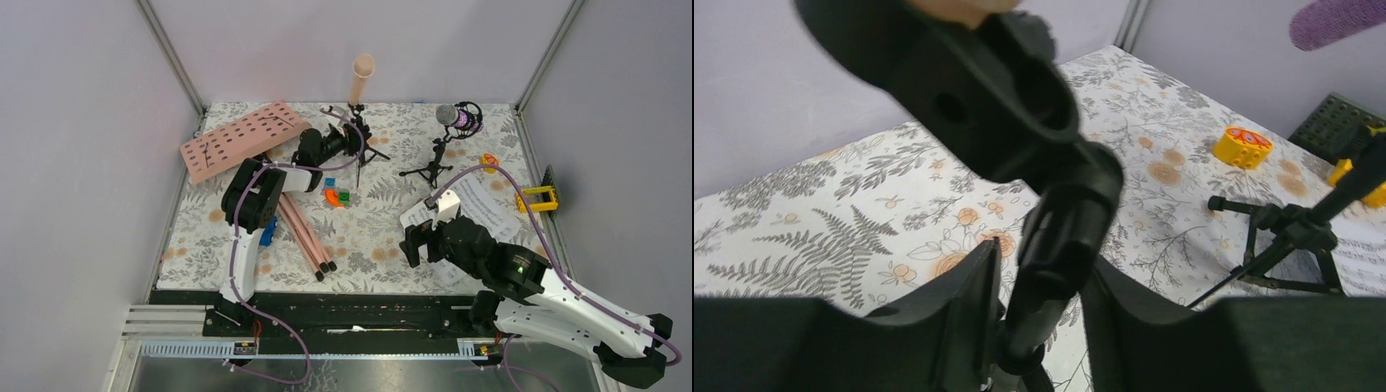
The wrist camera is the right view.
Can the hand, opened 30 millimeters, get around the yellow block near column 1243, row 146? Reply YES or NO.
NO
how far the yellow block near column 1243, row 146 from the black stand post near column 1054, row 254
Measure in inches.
17.4 inches
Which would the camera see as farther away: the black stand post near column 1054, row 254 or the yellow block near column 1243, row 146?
the yellow block
